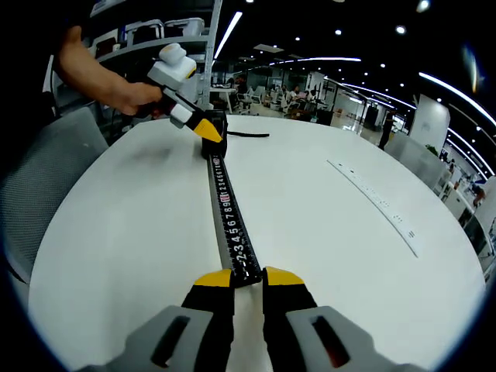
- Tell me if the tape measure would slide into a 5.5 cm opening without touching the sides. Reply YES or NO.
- YES
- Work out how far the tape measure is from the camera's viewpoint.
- 12.5 cm
